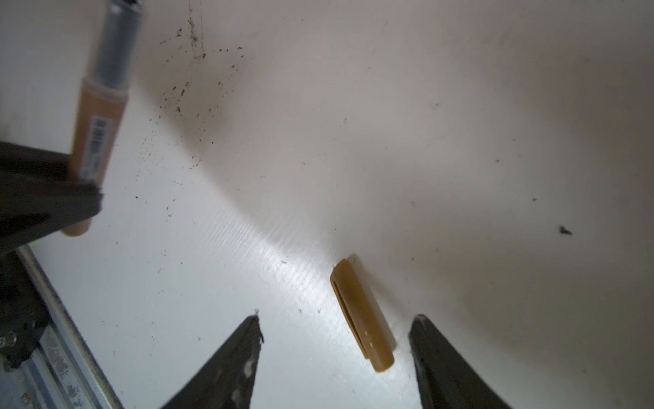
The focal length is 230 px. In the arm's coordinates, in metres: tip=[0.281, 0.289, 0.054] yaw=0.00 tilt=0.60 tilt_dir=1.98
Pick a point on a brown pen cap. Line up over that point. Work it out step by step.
Brown pen cap: pixel (348, 288)
Where the gripper would land: (351, 299)
Gap right in the image ≈ -0.002 m
Gap up in the image ≈ 0.006 m
Image right, in the arm's axes = (cos(yaw), sin(yaw)) = (cos(0.00), sin(0.00)) = (1.000, 0.000)
Image up, in the arm's axes = (-sin(yaw), cos(yaw)) = (0.000, 1.000)
Move = gap right * image right + gap up * image up = -0.002 * (1.000, 0.000) + 0.006 * (0.000, 1.000) = (-0.002, 0.006) m
Target = tip + move = (0.281, 0.289) + (-0.002, 0.006) = (0.279, 0.295) m
Distance to move = sqrt((-0.002)^2 + 0.006^2) = 0.006 m
Lined up before moving (within 0.02 m)? 0.006 < 0.02, so yes
